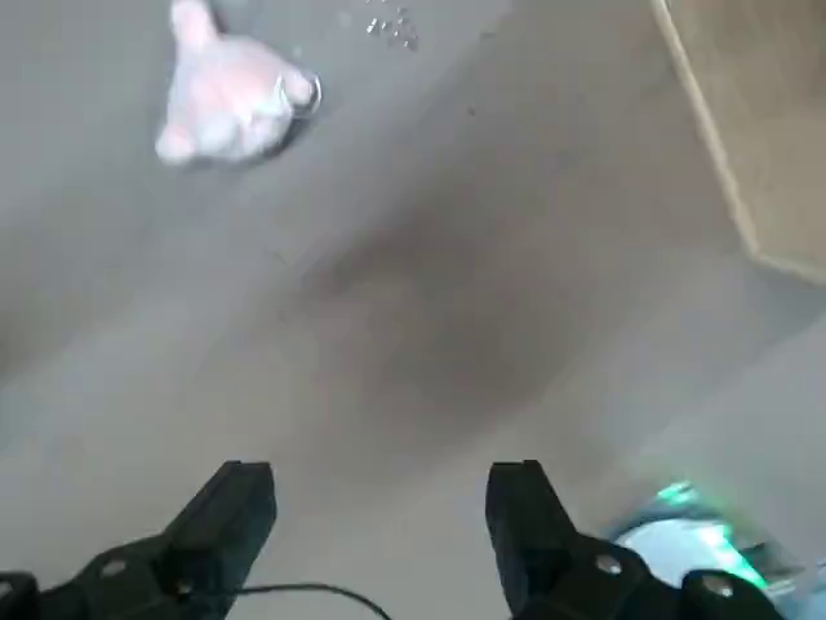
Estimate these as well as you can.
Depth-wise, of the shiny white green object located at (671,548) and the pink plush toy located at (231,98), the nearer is the pink plush toy.
